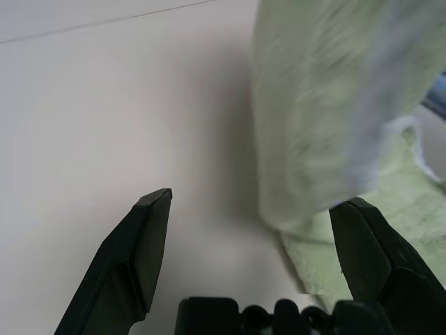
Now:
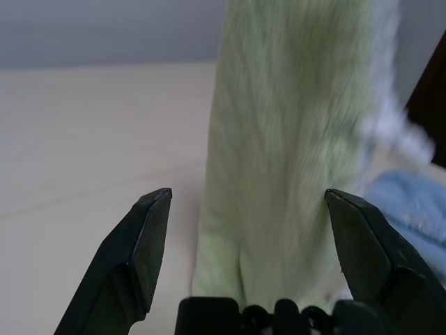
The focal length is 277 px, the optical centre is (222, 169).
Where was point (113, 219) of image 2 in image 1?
[116, 33]
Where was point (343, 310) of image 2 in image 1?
on the gripper
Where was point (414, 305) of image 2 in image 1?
on the gripper
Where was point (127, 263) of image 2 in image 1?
on the gripper
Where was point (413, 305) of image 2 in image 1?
on the gripper
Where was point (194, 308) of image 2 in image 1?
on the gripper
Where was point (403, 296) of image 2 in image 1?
on the gripper
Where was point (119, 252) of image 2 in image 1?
on the gripper
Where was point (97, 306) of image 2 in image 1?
on the gripper
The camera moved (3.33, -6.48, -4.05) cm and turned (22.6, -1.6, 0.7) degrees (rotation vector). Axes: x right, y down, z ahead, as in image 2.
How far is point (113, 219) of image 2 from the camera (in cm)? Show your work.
Match in image 1: (116, 33)
Lens distortion: small
Corrected for the turn = (116, 33) rotated by (-22.6, 1.6, -0.7) degrees = (134, 154)
Shift in y = 154 - 219 = -65 px
Pixels from centre = 154 - 169 = -15 px
Depth = (focal length * move down - pixels from centre * move ahead) / shift = (277 * (-6.48) - (-15) * (-4.05)) / (-65) = (-1794.96 - 60.75) / (-65) = -1855.71 / (-65) = 28.5 cm
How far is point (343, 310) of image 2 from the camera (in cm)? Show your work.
Match in image 1: it moves with the camera, so can't triangulate
Depth by eye: about 6.1 cm
